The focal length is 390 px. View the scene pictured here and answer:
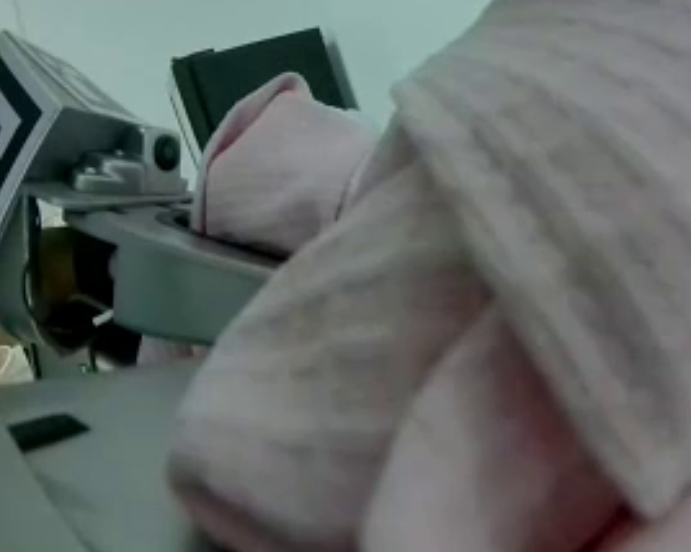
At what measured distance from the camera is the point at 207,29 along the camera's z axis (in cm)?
156.4

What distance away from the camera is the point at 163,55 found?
155.1 centimetres

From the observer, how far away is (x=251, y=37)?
144.6 centimetres

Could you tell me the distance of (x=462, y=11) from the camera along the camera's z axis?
50.1 centimetres

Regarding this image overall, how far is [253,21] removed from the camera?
1.35 meters

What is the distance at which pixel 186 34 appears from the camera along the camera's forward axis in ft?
5.08

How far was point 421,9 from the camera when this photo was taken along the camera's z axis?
578 mm

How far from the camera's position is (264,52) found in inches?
34.93

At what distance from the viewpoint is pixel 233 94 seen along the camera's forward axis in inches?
34.88
